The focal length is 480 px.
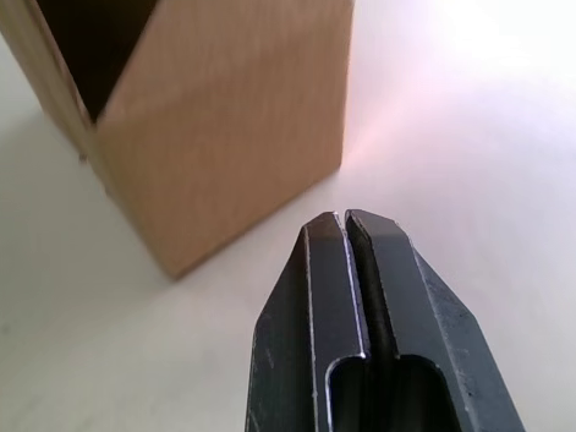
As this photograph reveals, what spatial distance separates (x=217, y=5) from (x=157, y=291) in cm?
7.8

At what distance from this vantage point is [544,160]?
14.4cm

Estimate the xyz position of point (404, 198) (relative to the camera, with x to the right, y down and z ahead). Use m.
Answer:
(0.035, -0.005, 0.144)

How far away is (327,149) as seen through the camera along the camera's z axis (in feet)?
0.481

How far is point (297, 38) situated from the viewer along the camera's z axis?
0.363 feet

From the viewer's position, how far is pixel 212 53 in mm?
102

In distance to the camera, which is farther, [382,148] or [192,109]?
[382,148]

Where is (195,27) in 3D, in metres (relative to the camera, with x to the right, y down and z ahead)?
(-0.019, -0.039, 0.099)

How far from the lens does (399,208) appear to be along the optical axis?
0.142 m

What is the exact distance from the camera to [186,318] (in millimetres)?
131

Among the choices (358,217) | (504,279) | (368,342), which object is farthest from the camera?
(504,279)

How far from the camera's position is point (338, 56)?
123 millimetres

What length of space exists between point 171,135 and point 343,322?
0.063 m

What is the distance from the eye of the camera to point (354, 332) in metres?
0.063

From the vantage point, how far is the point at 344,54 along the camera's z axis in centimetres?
12.3

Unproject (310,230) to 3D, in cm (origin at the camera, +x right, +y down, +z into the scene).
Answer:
(0.4, 0.3, 8.6)

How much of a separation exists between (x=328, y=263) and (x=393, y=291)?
1.1cm

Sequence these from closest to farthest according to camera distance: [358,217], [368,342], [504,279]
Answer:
[368,342]
[358,217]
[504,279]

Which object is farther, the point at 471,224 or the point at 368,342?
the point at 471,224

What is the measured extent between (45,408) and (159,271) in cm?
4.4

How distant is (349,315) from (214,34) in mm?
68

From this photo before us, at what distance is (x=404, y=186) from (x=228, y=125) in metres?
0.060

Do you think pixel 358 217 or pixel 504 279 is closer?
pixel 358 217
